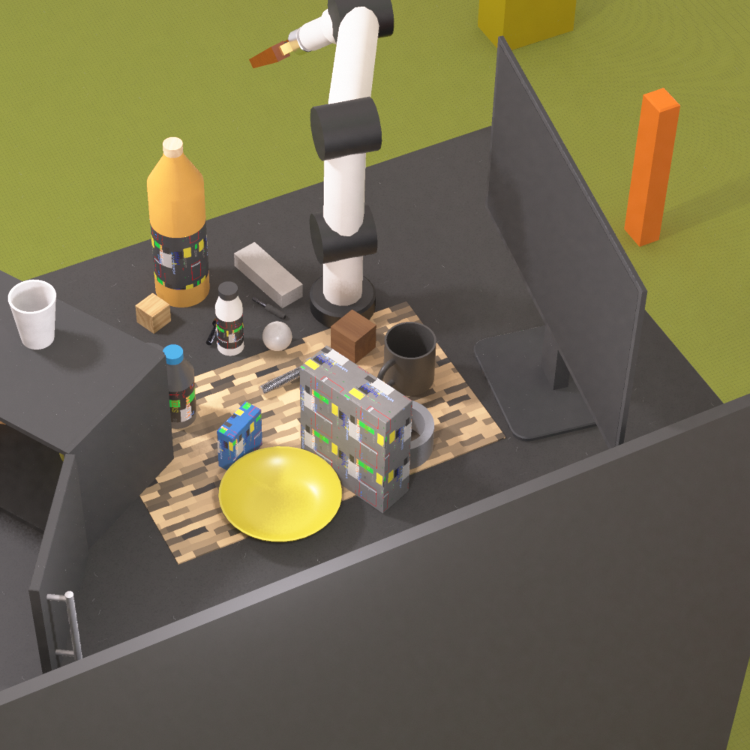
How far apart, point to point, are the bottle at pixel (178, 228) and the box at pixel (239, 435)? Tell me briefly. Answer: Best guess: 0.37 m.
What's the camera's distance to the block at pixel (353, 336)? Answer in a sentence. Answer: The camera is 3.34 m from the block at pixel (353, 336).
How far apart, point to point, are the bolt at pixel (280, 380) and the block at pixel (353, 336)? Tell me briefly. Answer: 0.13 m or so.
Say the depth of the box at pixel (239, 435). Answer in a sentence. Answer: That's 3.16 m.
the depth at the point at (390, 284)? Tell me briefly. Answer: Close to 3.49 m.
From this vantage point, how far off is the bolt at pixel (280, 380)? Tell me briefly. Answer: 3.32 m.
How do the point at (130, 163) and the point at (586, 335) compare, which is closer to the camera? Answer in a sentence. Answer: The point at (586, 335) is closer to the camera.
